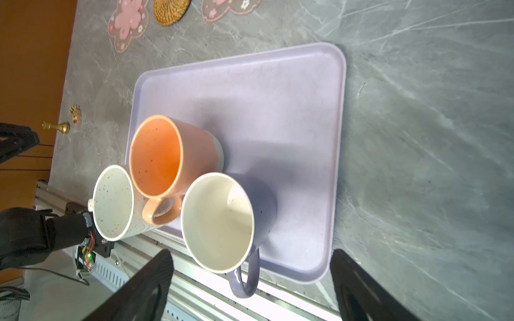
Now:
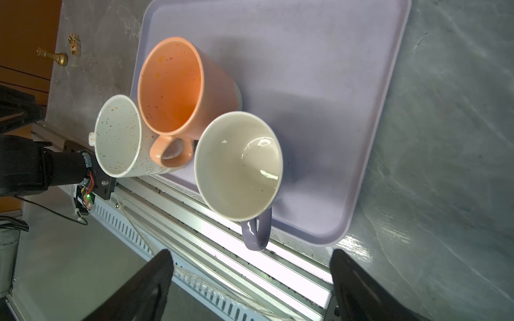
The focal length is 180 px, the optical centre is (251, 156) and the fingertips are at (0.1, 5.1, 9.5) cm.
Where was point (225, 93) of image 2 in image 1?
[204, 152]
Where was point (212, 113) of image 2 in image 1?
[194, 171]
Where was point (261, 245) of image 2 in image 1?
[249, 293]
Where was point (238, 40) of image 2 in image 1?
[215, 100]
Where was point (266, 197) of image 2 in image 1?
[245, 245]
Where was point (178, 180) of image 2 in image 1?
[173, 231]
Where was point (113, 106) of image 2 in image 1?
[109, 174]
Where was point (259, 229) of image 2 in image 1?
[249, 274]
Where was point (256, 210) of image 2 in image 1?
[237, 259]
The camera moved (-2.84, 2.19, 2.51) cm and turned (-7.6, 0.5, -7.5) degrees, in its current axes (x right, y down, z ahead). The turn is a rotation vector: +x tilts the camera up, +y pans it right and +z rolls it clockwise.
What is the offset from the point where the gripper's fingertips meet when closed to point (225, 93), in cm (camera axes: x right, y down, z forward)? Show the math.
In image 1: (204, 152)
Lens distortion: small, but non-square pixels can throw off triangulation
Depth by eye ≈ 19.0 cm
Right of the camera ≈ -2.8 cm
Down from the camera ≈ -6.2 cm
From the fingertips = (right, down, depth) - fingertips = (-2.8, -6.2, 19.0) - (0.1, 5.1, 9.5) = (-2.9, -11.3, 9.5) cm
Between the fingers? no
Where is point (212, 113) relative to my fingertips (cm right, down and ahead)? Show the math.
In image 1: (194, 171)
Lens distortion: small, but non-square pixels can throw off triangulation
Depth by eye ≈ 18.1 cm
Right of the camera ≈ -3.9 cm
Down from the camera ≈ -4.1 cm
From the fingertips = (right, down, depth) - fingertips = (-3.9, -4.1, 18.1) - (0.1, 5.1, 9.5) = (-4.0, -9.2, 8.6) cm
Between the fingers? no
